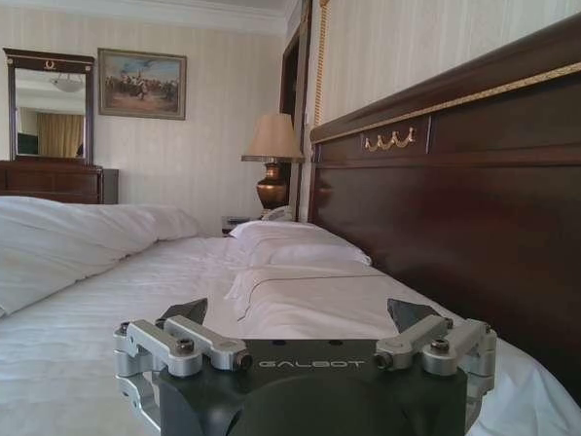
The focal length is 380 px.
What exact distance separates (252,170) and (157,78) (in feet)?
4.10

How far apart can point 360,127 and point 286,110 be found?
2377mm

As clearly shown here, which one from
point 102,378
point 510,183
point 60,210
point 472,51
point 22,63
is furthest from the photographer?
point 22,63

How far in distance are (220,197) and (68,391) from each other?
328.2 cm

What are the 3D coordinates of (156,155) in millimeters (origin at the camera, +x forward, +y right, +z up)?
(3643, -1298, 607)

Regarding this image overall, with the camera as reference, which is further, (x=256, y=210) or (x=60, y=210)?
(x=256, y=210)

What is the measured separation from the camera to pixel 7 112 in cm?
335.6

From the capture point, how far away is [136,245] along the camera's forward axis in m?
1.37

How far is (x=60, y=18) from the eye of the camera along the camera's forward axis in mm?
3347

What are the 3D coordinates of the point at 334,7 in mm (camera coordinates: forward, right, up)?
(2079, 239, 1153)

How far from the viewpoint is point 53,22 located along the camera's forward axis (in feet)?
10.96

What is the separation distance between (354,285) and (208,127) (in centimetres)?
316.5

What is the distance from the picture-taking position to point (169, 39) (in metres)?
3.54

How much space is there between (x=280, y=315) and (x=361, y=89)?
1214 mm

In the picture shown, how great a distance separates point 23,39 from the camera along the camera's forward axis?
331.3cm

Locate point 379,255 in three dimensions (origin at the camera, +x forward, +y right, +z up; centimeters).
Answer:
(129.1, 29.7, -12.6)

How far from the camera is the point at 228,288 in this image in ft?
3.73

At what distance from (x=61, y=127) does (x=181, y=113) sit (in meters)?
1.09

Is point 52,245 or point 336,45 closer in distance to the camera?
point 52,245

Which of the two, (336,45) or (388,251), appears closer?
(388,251)

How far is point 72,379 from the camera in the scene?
606 millimetres

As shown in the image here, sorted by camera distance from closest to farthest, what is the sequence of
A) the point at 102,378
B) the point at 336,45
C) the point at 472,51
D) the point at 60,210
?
the point at 102,378, the point at 472,51, the point at 60,210, the point at 336,45

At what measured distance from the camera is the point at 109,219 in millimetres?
1187
